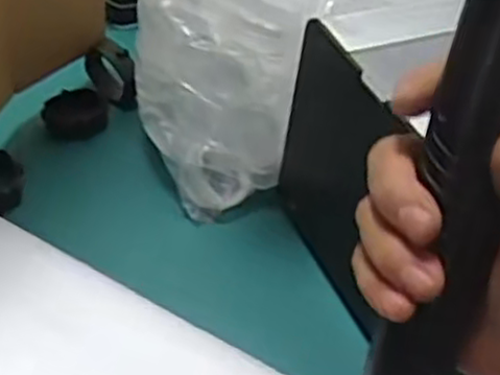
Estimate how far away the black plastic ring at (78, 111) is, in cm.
59.8
